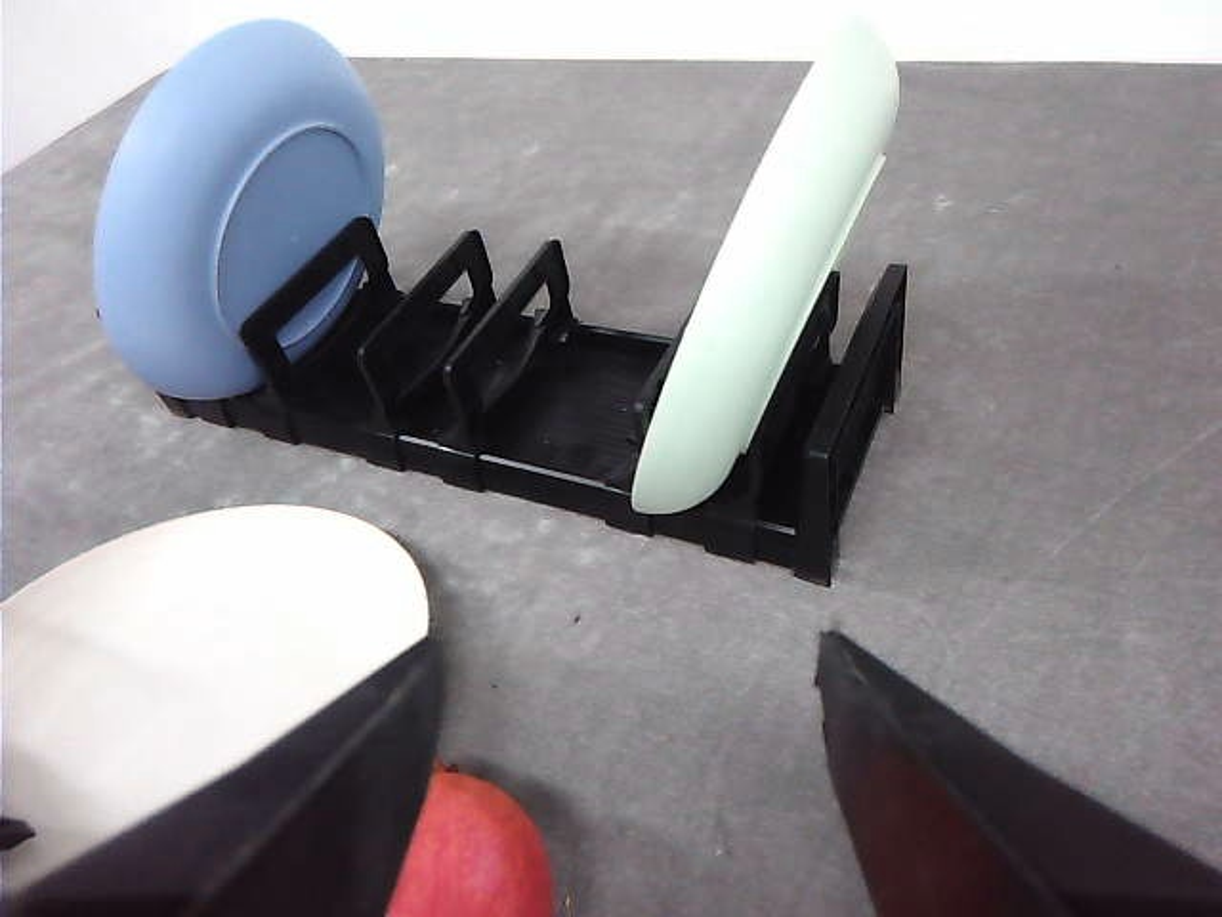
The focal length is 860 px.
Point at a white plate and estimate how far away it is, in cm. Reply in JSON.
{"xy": [821, 163], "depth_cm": 24.9}
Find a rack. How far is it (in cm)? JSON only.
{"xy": [485, 392], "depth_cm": 43.0}
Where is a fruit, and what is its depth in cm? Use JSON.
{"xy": [478, 854], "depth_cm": 24.4}
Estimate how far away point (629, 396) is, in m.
0.451
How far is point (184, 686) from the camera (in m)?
0.378
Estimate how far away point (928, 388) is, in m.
0.423
